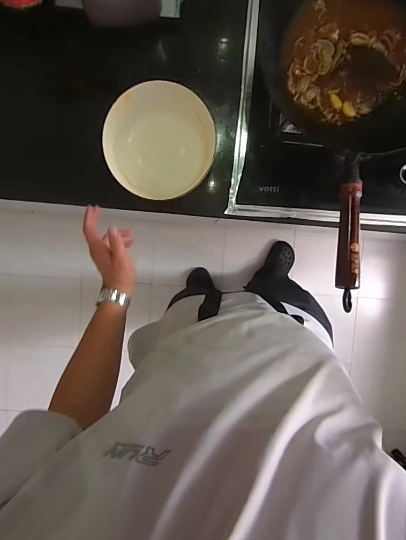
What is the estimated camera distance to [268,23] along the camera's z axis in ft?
1.988

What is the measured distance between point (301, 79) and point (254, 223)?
2.800 feet

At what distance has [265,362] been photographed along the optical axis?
0.366m

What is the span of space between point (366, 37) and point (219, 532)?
71.0cm

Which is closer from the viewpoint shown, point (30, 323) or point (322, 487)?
point (322, 487)

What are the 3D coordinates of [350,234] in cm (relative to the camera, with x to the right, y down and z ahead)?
(21.6, -5.2, 49.1)

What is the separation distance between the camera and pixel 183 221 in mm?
1402

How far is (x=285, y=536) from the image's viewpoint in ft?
0.663

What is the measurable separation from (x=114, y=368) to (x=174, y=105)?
1.528 feet

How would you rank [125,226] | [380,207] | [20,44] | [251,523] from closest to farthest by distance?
[251,523] < [380,207] < [20,44] < [125,226]

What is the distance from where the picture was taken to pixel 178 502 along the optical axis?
219 mm

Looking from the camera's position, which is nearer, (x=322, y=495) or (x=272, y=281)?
(x=322, y=495)

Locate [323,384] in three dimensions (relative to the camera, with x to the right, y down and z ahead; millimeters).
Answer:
(127, 121, 354)

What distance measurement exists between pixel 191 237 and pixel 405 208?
869 mm

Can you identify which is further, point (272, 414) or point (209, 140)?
point (209, 140)

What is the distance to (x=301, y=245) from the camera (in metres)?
1.461

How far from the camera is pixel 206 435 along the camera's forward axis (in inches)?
10.69

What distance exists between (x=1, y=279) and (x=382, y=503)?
2.264 meters

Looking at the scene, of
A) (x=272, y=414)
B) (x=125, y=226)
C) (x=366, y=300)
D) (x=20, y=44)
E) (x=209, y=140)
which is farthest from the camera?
(x=366, y=300)

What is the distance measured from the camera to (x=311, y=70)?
0.575 m

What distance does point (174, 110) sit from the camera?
23.79 inches

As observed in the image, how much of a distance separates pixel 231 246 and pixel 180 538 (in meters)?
1.275

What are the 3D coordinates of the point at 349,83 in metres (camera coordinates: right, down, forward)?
(0.255, -0.325, 0.584)
